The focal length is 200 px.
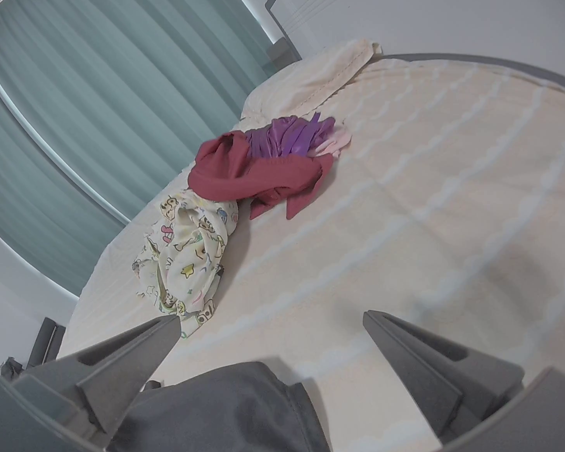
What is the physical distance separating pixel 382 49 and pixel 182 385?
0.85 m

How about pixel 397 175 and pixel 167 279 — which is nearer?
pixel 397 175

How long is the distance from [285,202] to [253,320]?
0.19 metres

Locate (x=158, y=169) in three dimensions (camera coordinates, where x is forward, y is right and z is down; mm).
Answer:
(1334, -946, -430)

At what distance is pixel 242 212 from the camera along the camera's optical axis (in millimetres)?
389

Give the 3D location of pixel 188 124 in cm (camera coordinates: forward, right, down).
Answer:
(123.4, -65.9, -71.7)

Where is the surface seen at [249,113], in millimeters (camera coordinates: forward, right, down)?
(901, -155, -555)

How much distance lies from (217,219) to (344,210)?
0.18 m

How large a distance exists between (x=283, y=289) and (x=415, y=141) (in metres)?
0.27

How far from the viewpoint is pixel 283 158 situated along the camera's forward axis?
0.30m

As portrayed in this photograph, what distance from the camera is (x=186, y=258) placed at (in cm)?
26.5

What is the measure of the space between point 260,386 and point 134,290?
49.7cm

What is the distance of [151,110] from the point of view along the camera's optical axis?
3.555 feet

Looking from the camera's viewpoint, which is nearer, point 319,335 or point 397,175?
point 319,335

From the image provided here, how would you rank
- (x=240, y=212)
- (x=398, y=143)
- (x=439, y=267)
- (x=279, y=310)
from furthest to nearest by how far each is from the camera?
(x=240, y=212) > (x=398, y=143) > (x=279, y=310) > (x=439, y=267)

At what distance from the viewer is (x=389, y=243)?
18.9cm

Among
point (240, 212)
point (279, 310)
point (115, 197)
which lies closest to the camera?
point (279, 310)

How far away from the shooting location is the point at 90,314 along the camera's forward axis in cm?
58.3

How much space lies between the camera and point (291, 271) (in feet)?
0.77

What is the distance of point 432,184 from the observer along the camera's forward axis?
7.66 inches

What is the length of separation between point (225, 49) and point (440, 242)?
5.165ft

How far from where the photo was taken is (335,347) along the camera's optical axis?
0.519 ft
